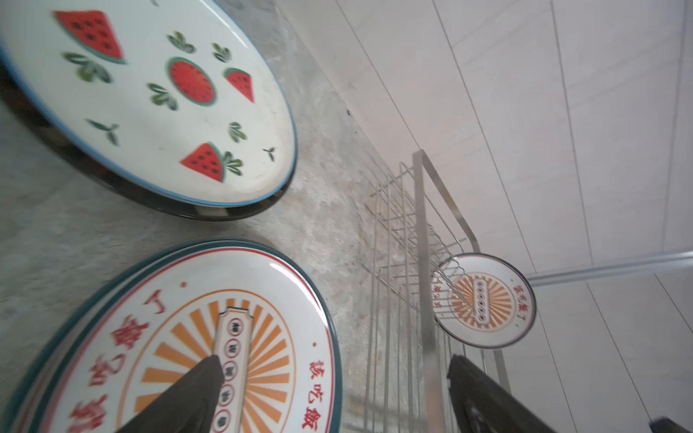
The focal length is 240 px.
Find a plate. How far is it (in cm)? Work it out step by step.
Location: (484, 302)
Opposite edges: (479, 253), (488, 348)
Size in pixels = sqrt((488 - 479)^2 + (348 - 253)^2) = 95 px
True size ≈ 17.3 cm
Depth = focal length * true size / size in pixels = 240 * 17.3 / 95 = 43.7 cm
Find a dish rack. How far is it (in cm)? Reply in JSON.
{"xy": [410, 350], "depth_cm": 39.6}
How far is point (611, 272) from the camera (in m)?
0.682
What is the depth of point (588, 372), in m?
0.621
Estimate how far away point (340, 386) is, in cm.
22.1
